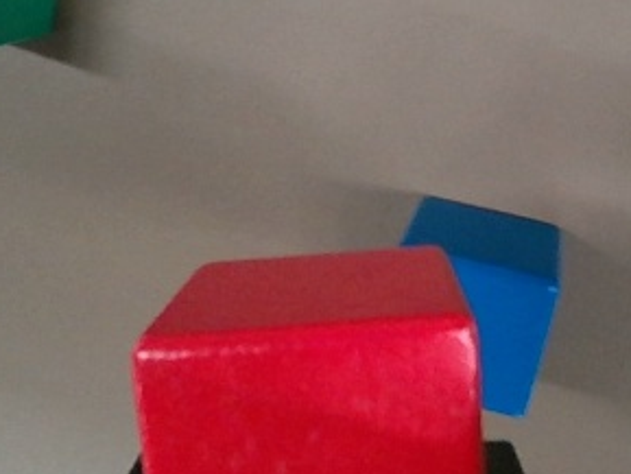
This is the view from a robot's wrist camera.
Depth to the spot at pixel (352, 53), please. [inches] Maybe 11.2 inches.
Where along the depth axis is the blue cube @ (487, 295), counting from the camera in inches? 9.8 inches or so.
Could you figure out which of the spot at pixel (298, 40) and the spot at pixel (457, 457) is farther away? The spot at pixel (298, 40) is further away.
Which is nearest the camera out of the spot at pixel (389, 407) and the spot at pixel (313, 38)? The spot at pixel (389, 407) is closer to the camera.
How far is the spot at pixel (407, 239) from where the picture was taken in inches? Depth: 10.2 inches.
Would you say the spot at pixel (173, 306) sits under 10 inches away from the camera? yep
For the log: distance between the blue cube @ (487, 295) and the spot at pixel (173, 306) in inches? It comes to 5.2 inches.
